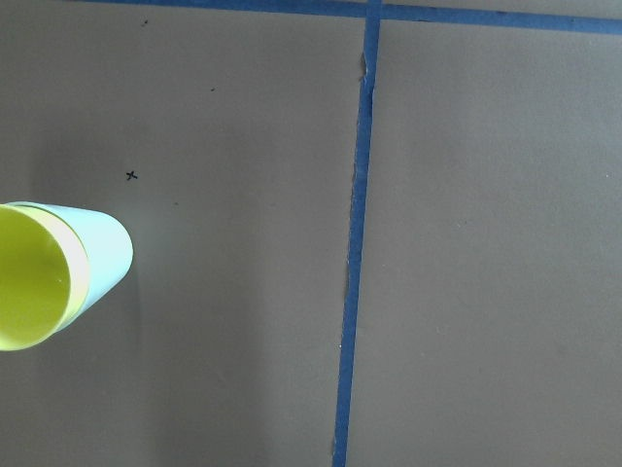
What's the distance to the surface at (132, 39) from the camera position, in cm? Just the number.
31.5
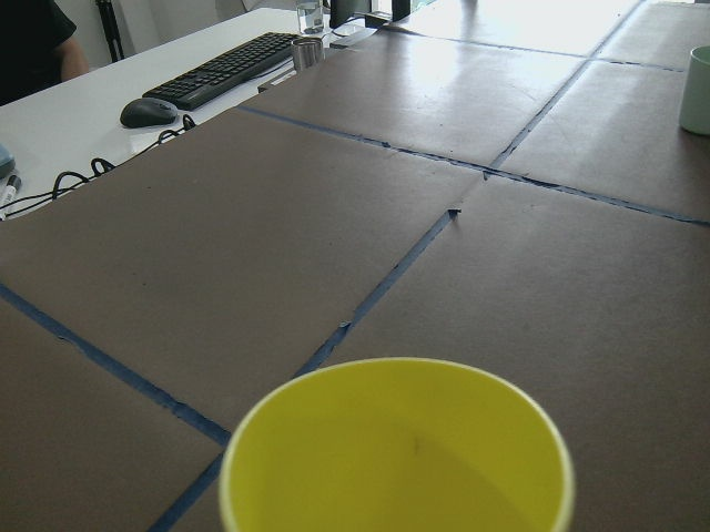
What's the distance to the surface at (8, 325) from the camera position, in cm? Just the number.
43.3
